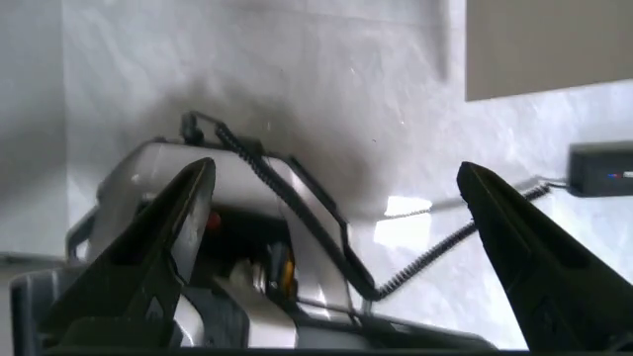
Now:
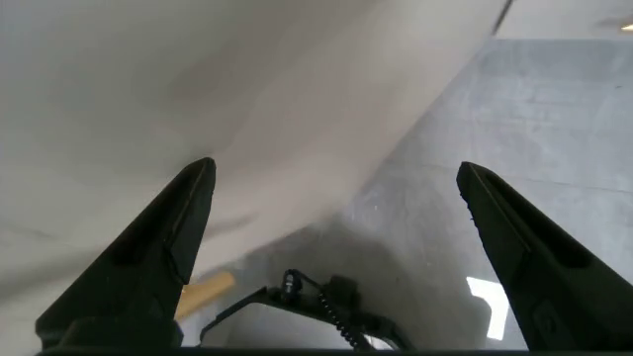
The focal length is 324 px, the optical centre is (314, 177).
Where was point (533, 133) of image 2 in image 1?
out of view
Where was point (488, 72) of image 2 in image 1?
out of view
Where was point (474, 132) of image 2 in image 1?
out of view
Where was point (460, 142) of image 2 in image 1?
out of view
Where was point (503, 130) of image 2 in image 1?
out of view
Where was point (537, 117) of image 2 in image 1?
out of view
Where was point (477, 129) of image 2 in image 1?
out of view
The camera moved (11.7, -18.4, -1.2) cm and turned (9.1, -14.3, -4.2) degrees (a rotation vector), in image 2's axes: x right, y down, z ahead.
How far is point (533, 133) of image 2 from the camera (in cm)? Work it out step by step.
Match in image 1: out of view, so can't triangulate
Estimated depth ≈ 59.1 cm
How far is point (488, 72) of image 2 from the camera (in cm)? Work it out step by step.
Match in image 1: out of view, so can't triangulate
Estimated depth ≈ 60.7 cm
